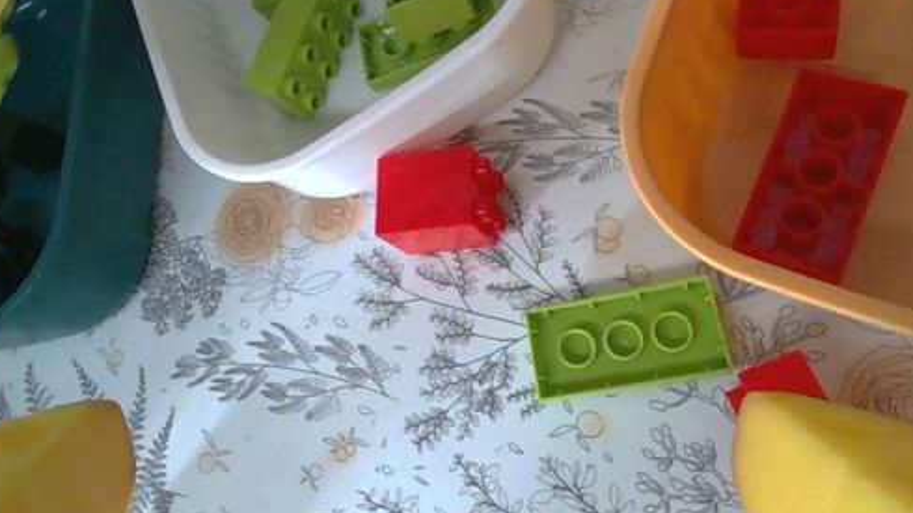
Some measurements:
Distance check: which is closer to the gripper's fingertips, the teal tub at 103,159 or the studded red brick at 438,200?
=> studded red brick
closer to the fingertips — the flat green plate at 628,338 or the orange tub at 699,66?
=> flat green plate
